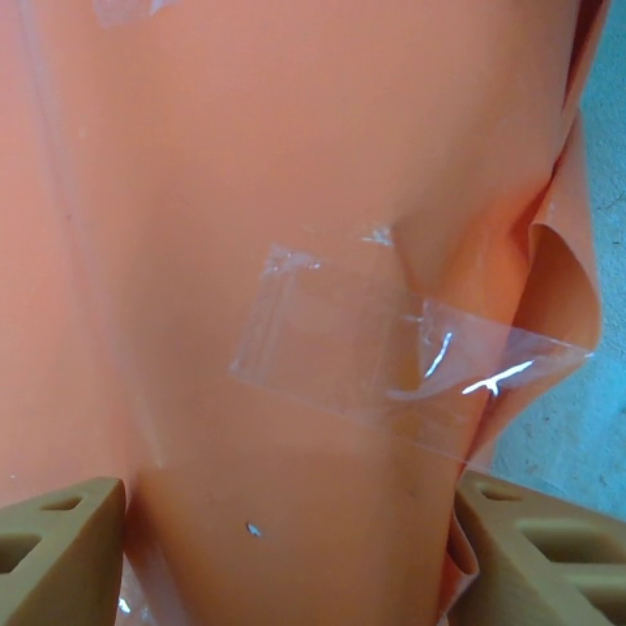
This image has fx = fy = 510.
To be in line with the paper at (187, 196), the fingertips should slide 1.6 cm left.
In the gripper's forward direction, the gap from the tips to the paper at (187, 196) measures 1.9 cm.
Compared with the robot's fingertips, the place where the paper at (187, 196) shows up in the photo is higher.
